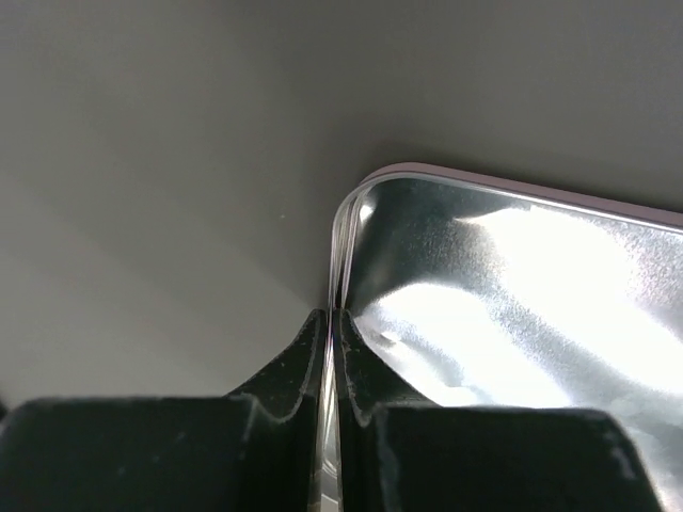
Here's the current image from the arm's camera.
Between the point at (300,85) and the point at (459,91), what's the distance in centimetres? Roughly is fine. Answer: 4
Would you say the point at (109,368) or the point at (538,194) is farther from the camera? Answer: point at (109,368)
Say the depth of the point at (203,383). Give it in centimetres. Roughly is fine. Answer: 20
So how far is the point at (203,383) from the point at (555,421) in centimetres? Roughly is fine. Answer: 19
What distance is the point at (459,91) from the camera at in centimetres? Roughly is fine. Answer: 10
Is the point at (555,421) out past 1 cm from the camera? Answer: Yes.
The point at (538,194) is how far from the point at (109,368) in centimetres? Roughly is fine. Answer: 21
